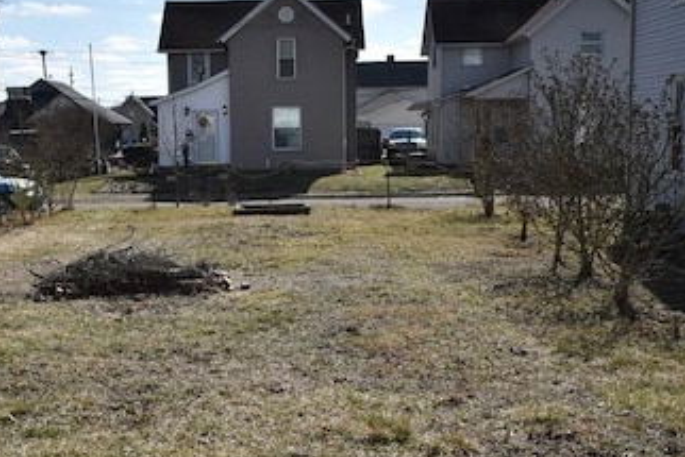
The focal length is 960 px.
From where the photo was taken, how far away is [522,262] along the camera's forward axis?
13.9m

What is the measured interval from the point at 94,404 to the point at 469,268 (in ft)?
24.7

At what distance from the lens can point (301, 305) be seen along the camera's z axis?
10502 millimetres

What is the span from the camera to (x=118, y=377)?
24.2 feet

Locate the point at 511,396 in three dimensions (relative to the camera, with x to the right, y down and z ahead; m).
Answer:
(1.19, 1.19, 6.89)

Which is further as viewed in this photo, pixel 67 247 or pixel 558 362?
pixel 67 247

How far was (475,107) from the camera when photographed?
108 ft

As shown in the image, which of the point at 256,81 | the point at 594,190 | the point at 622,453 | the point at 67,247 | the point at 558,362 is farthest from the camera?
the point at 256,81

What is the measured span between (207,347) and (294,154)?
2942 cm

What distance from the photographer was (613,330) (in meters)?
9.14

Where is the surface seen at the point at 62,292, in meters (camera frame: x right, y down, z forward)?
(-3.33, 0.76, 11.22)

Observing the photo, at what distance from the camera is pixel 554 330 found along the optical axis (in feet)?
29.9

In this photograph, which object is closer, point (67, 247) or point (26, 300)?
point (26, 300)

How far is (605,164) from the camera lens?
10.5 m

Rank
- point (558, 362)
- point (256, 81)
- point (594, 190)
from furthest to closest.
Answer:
point (256, 81) → point (594, 190) → point (558, 362)

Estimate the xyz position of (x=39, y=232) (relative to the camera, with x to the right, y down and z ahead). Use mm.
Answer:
(-6148, 82, 19101)

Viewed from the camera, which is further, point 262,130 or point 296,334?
point 262,130

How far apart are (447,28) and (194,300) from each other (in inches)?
1310

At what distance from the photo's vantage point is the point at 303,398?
6762 millimetres

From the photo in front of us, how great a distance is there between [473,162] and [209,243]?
24.8 feet

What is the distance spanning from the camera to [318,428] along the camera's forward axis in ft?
20.0

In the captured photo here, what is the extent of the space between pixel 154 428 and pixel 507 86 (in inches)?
1305

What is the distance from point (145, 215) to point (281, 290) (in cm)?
1234
